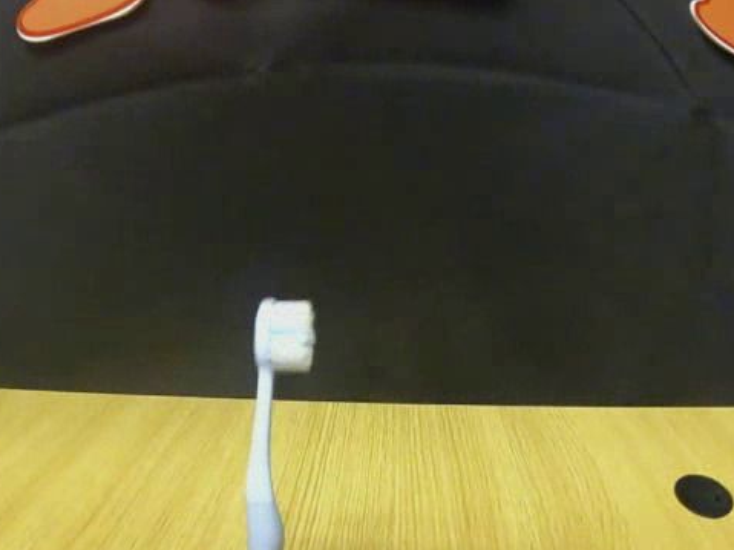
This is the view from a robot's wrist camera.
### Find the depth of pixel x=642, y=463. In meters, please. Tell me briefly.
Roughly 0.293 m from the viewpoint.

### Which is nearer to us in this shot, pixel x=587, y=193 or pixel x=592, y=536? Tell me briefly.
Looks like pixel x=592, y=536.

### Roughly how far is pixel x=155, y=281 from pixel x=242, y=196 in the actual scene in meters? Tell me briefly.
Roughly 0.109 m in a straight line.

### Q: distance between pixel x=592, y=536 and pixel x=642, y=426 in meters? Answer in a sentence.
The distance is about 0.150 m.

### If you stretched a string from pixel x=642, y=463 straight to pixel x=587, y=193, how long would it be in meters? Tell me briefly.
Straight line: 0.214 m.

